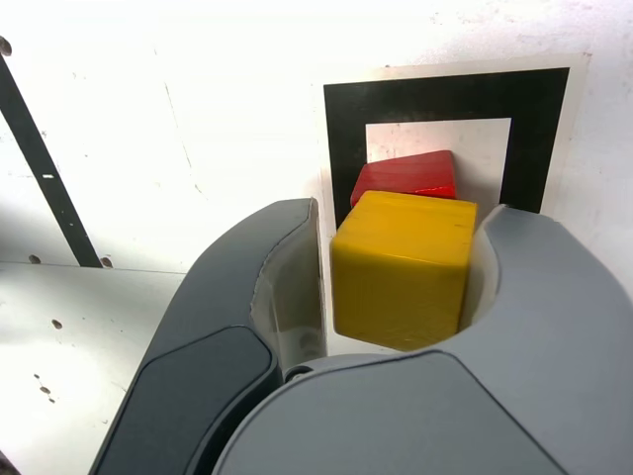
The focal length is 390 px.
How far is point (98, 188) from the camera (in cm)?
23.3
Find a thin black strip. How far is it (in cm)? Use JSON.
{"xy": [35, 157], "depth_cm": 23.2}
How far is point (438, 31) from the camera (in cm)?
15.1
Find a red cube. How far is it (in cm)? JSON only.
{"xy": [405, 175], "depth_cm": 16.1}
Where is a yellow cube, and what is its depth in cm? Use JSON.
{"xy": [401, 266], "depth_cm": 11.0}
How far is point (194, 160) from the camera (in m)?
0.207
